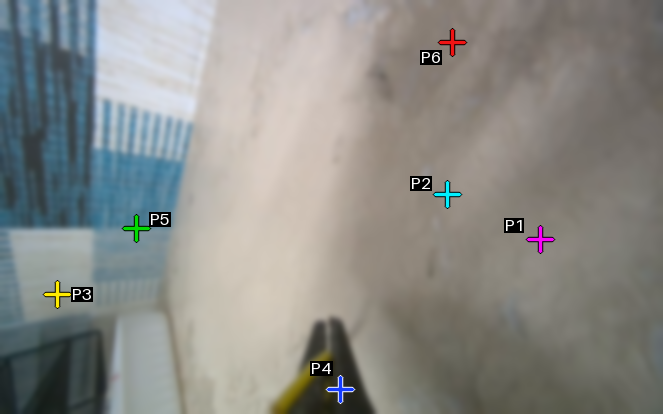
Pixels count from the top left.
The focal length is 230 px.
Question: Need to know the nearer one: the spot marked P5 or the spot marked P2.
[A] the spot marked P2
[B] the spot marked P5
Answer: A

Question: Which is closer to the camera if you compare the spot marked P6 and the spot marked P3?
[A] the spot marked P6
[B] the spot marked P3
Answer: A

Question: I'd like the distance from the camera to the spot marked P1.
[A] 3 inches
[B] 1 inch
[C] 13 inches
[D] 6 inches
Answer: A

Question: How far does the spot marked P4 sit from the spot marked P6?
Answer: 5 inches.

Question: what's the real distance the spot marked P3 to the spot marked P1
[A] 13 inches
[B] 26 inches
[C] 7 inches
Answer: B

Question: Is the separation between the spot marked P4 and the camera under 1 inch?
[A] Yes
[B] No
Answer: B

